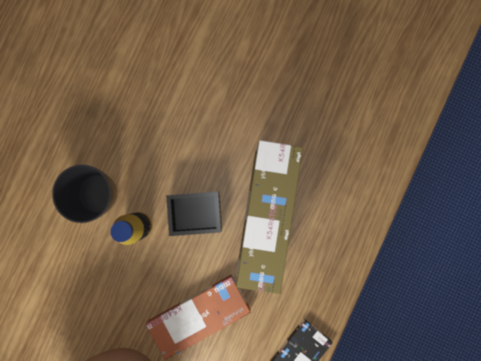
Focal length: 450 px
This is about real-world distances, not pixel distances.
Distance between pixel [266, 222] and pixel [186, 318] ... 9.4 inches
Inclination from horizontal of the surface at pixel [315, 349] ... 0 degrees
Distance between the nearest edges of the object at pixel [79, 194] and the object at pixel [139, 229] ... 0.8 inches
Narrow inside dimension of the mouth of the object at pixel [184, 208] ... 2.0 inches
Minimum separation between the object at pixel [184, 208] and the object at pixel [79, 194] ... 3.2 inches
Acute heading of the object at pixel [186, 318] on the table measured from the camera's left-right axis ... 29 degrees
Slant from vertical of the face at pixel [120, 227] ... 90 degrees
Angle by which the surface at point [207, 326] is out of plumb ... 90 degrees
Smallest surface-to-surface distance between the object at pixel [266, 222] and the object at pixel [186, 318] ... 0.5 inches
